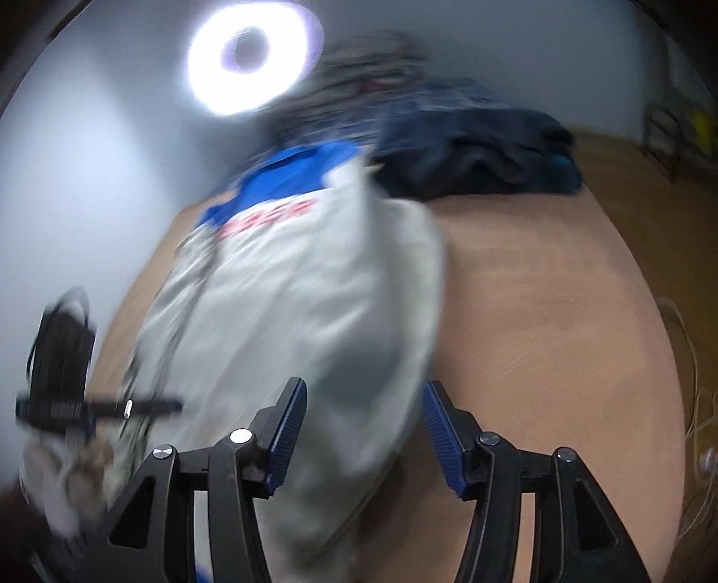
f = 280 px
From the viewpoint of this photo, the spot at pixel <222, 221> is 0.490 m away.
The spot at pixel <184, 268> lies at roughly 0.402 m from the camera.
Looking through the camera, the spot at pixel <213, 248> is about 0.416 m away.
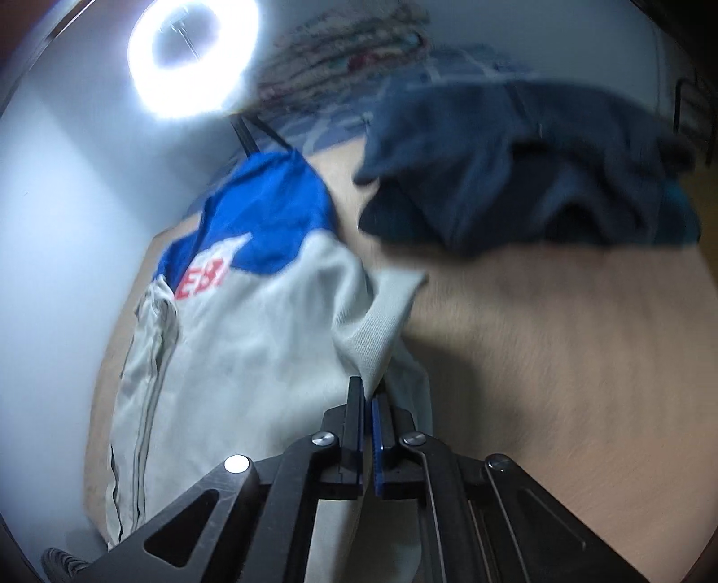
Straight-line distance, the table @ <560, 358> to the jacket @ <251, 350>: 0.229 m.
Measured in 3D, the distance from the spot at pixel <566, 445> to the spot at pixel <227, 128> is 1.098 m.
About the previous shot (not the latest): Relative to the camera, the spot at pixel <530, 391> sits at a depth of 0.182 m.
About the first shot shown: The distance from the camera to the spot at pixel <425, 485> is 0.165 m.
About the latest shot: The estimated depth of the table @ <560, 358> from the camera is 0.133 m.
